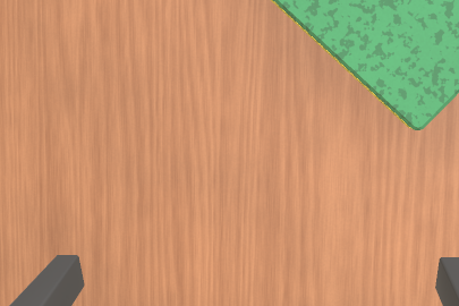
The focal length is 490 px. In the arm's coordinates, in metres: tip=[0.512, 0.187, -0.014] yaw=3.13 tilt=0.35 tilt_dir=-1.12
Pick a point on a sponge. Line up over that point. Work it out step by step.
Sponge: at (399, 9)
Spot straight below the gripper: (294, 225)
Error right in the picture ≈ 0.037 m
Error up in the picture ≈ 0.074 m
Picture right, in the arm's axes = (cos(yaw), sin(yaw)) = (cos(3.13), sin(3.13)) = (-1.000, 0.012)
Picture up, in the arm's axes = (-sin(yaw), cos(yaw)) = (-0.012, -1.000)
Move = error right · picture right + error up · picture up = 0.037 · (-1.000, 0.012) + 0.074 · (-0.012, -1.000) = (-0.038, -0.074) m
Target = tip + move = (0.512, 0.187) + (-0.038, -0.074) = (0.474, 0.113) m
Distance to move = √((-0.038)² + (-0.074)²) = 0.083 m
Already lined up (within 0.02 m)? 0.083 ≥ 0.02, so no
